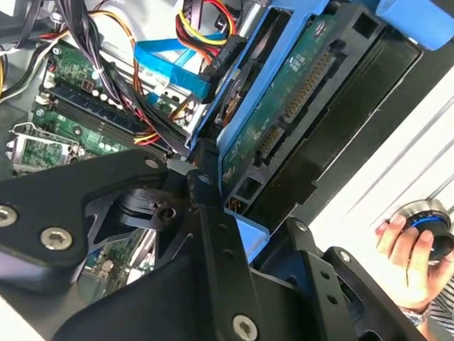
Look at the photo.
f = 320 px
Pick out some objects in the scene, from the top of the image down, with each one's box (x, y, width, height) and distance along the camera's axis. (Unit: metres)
- blue flat cable: [134, 34, 89, 65], 0.158 m
- green computer motherboard: [9, 42, 135, 254], 0.351 m
- metal wristwatch: [400, 303, 32, 24], 0.456 m

